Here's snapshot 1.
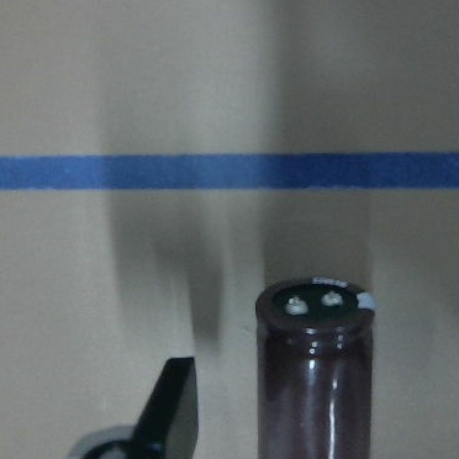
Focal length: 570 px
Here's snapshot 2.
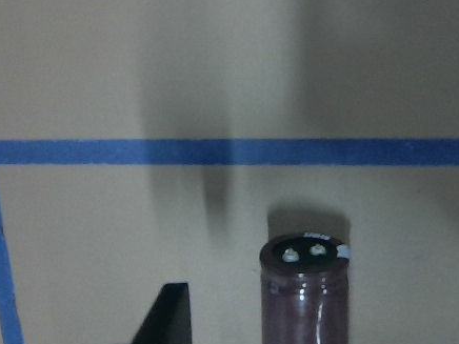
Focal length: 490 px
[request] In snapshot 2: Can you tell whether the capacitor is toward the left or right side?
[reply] Right
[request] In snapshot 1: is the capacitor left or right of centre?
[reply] Right
